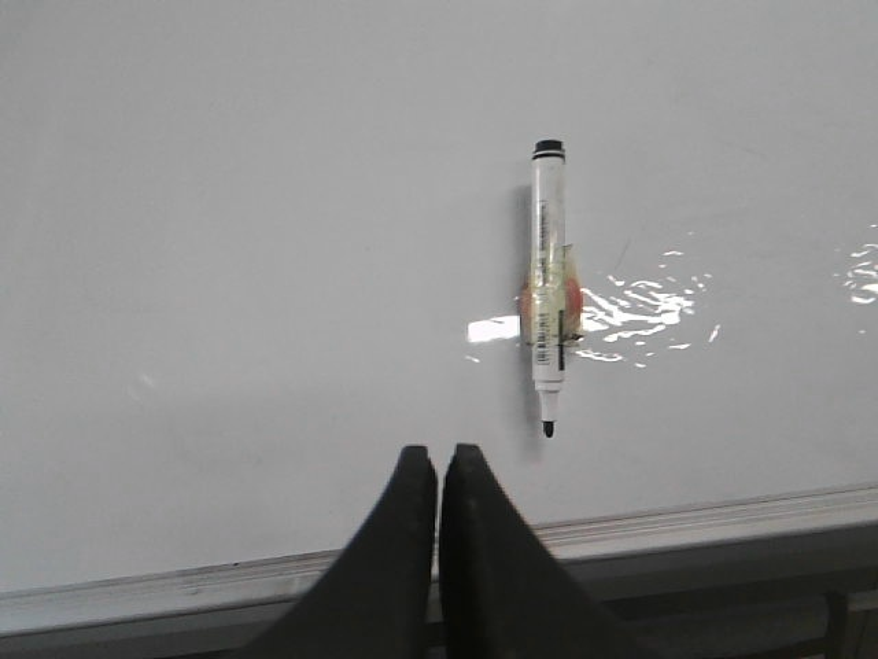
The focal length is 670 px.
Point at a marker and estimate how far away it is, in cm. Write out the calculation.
Location: (546, 165)
Edges: (546, 140), (549, 437)
Size in pixels = √((549 - 546)² + (437 - 140)²) = 297 px
True size ≈ 13.8 cm
Depth = focal length × true size / size in pixels = 670 × 13.8 / 297 = 31.1 cm
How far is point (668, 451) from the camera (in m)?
0.33
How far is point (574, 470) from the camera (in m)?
0.33
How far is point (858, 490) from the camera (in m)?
0.33
